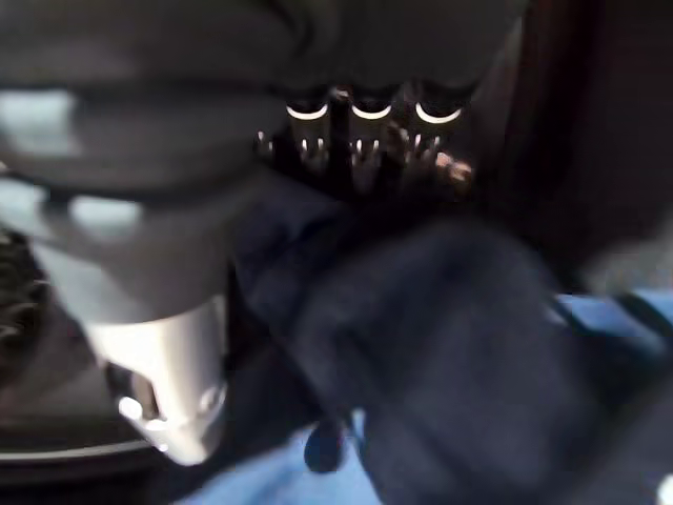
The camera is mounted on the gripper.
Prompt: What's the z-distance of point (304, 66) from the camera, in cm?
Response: 6.4

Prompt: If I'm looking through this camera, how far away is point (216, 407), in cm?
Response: 8.2

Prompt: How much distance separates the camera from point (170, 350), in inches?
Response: 2.6

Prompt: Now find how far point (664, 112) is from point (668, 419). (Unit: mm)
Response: 131

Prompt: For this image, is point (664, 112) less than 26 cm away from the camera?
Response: Yes

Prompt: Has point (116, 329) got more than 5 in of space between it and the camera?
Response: No

